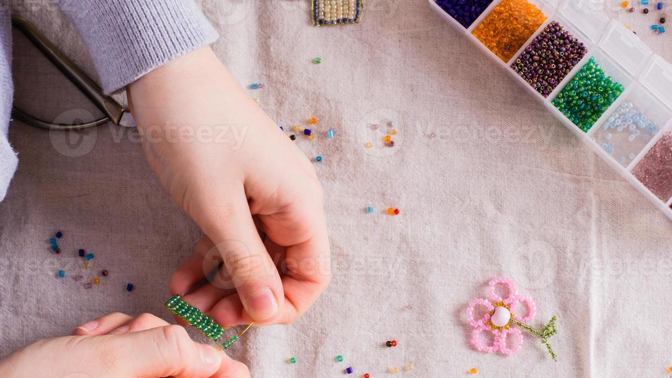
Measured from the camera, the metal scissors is 0.439 m away.
